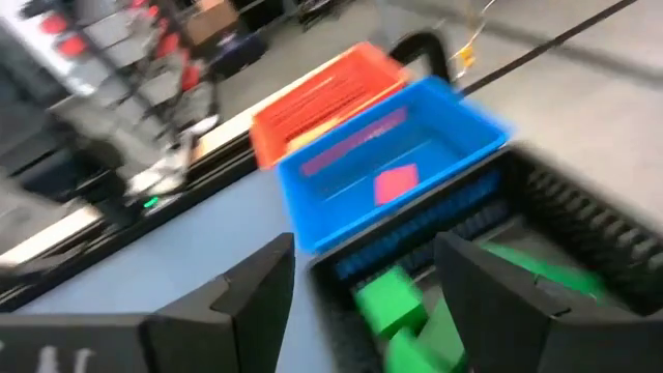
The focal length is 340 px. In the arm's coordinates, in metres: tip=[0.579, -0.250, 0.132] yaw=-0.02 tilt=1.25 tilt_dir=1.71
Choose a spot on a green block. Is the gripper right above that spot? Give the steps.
Green block: pixel (390, 298)
Where the gripper would land: (430, 354)
Error right in the picture ~ -0.016 m
Error up in the picture ~ 0.032 m
Picture right, in the arm's axes = (cos(yaw), sin(yaw)) = (cos(-0.02), sin(-0.02)) = (1.000, -0.020)
Picture up, in the arm's axes = (-sin(yaw), cos(yaw)) = (0.020, 1.000)
Move = error right * picture right + error up * picture up = -0.016 * (1.000, -0.020) + 0.032 * (0.020, 1.000) = (-0.015, 0.032) m
Target = tip + move = (0.579, -0.250) + (-0.015, 0.032) = (0.564, -0.218) m
Distance to move = sqrt((-0.015)**2 + 0.032**2) = 0.035 m
Lined up (within 0.02 m)? 0.035 >= 0.02, so no
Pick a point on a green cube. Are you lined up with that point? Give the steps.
Green cube: pixel (404, 347)
Where the gripper would land: (430, 354)
Error right in the picture ~ -0.011 m
Error up in the picture ~ 0.005 m
Picture right, in the arm's axes = (cos(yaw), sin(yaw)) = (cos(-0.02), sin(-0.02)) = (1.000, -0.020)
Picture up, in the arm's axes = (-sin(yaw), cos(yaw)) = (0.020, 1.000)
Move = error right * picture right + error up * picture up = -0.011 * (1.000, -0.020) + 0.005 * (0.020, 1.000) = (-0.011, 0.005) m
Target = tip + move = (0.579, -0.250) + (-0.011, 0.005) = (0.568, -0.245) m
Distance to move = sqrt((-0.011)**2 + 0.005**2) = 0.012 m
Lined up (within 0.02 m)? 0.012 < 0.02, so yes
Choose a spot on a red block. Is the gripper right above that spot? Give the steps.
Red block: pixel (397, 180)
Where the gripper would land: (430, 354)
Error right in the picture ~ 0.003 m
Error up in the picture ~ 0.125 m
Picture right, in the arm's axes = (cos(yaw), sin(yaw)) = (cos(-0.02), sin(-0.02)) = (1.000, -0.020)
Picture up, in the arm's axes = (-sin(yaw), cos(yaw)) = (0.020, 1.000)
Move = error right * picture right + error up * picture up = 0.003 * (1.000, -0.020) + 0.125 * (0.020, 1.000) = (0.005, 0.125) m
Target = tip + move = (0.579, -0.250) + (0.005, 0.125) = (0.584, -0.125) m
Distance to move = sqrt(0.005**2 + 0.125**2) = 0.125 m
Lined up (within 0.02 m)? 0.125 >= 0.02, so no
